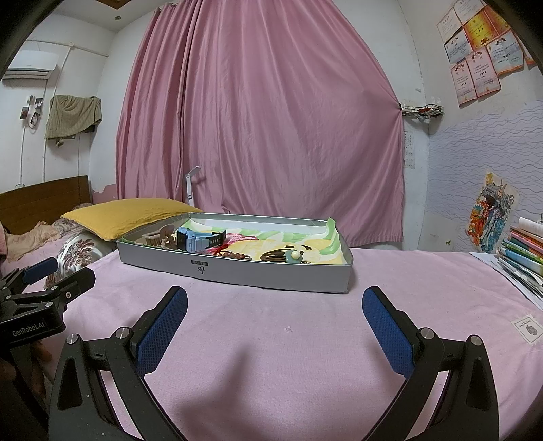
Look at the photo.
**Is distance camera to the shallow grey box seen at column 238, row 271 smaller than 0.5 m? Yes or no?**
yes

**Please tell me the depth of the blue smartwatch seen at column 199, row 240 as seen from the camera. Give it in m. A rough figure will do. Just the number.**
0.31

**Which is nearer in depth, the surface at column 230, row 82 or the pale green ornament seen at column 288, row 255?**
pale green ornament seen at column 288, row 255

**Depth estimate for the surface at column 337, row 212, please. Give it in m. A rough figure will do. Just the number.**
1.37

